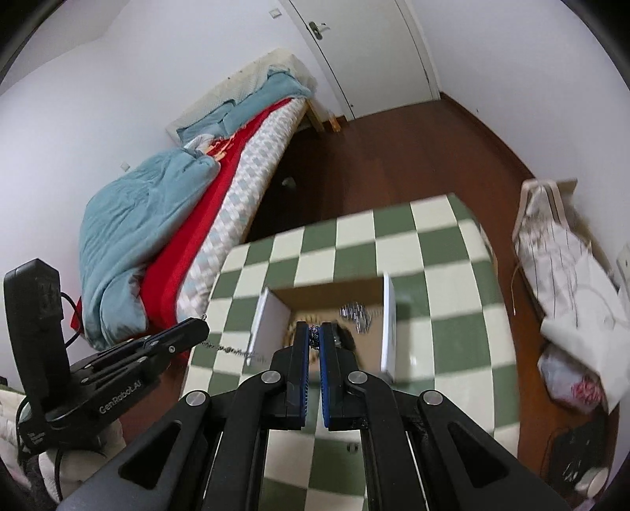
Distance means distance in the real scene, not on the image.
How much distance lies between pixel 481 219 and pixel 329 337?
3.361ft

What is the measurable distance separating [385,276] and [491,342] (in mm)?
168

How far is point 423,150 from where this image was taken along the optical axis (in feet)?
4.09

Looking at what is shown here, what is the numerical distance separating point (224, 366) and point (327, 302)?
0.23 m

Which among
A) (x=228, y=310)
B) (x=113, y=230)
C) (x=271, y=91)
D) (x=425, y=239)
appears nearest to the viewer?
(x=425, y=239)

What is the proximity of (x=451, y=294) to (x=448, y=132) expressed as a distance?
4.982 ft

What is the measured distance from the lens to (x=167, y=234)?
718 millimetres

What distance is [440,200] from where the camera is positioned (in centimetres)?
40.0

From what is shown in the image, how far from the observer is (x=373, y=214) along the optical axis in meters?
0.46

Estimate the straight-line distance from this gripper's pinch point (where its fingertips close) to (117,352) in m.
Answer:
0.17

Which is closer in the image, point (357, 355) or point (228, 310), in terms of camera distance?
point (357, 355)

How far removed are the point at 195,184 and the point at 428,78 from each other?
6.816 feet

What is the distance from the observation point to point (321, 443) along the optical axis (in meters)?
0.25

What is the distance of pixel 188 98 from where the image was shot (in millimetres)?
1777

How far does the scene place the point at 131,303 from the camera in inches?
20.95

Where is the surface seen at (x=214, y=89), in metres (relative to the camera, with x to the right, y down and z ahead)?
(-0.943, -1.697, 1.704)

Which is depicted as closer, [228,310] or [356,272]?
[356,272]

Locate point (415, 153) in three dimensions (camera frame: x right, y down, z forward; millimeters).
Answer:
(612, -685, 1261)

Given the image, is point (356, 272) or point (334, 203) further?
point (334, 203)

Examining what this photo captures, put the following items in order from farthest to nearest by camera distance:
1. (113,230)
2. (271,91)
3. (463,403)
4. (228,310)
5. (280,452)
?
(271,91) → (113,230) → (228,310) → (280,452) → (463,403)

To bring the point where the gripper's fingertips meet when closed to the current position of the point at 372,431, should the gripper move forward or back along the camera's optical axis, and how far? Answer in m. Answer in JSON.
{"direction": "back", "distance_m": 0.080}

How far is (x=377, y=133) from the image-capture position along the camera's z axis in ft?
5.24

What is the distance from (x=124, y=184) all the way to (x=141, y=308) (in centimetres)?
87.8

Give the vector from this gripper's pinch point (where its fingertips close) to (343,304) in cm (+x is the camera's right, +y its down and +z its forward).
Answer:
(4.3, 2.0, 22.9)

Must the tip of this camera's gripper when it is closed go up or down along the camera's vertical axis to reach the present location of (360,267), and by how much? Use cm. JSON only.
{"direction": "up", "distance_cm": 3.6}

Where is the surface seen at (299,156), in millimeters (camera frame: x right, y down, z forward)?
(-125, -930, 1885)

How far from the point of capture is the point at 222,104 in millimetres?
1795
